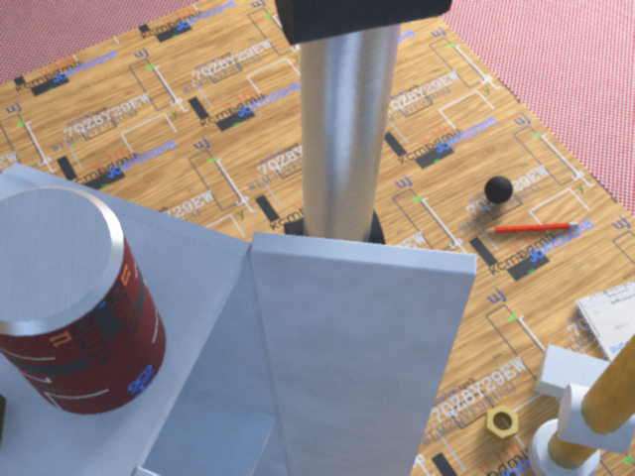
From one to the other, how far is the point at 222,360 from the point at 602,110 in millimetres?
1970

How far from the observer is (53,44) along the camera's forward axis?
2.49m

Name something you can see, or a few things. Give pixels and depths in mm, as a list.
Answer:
- ball (498, 189): 1159 mm
- can (74, 301): 322 mm

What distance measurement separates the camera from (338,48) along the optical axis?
0.57 metres

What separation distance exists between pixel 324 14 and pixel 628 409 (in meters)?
0.50

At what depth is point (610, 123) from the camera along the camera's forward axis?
7.499 feet

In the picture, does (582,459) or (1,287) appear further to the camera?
(582,459)

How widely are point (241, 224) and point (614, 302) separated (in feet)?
1.80

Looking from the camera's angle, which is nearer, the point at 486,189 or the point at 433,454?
the point at 433,454

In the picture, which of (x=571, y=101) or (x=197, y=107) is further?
(x=571, y=101)

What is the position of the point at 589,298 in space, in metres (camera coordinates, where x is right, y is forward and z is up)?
(0.381, 1.098, -0.085)

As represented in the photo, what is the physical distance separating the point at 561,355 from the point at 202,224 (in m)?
0.55

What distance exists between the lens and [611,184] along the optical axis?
217.5cm

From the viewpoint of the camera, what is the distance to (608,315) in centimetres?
108.4

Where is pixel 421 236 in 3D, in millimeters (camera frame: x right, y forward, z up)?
(154, 1166, 2)

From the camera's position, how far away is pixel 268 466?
889mm

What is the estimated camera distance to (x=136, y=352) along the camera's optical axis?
0.38 m

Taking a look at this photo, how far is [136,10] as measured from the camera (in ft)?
8.40
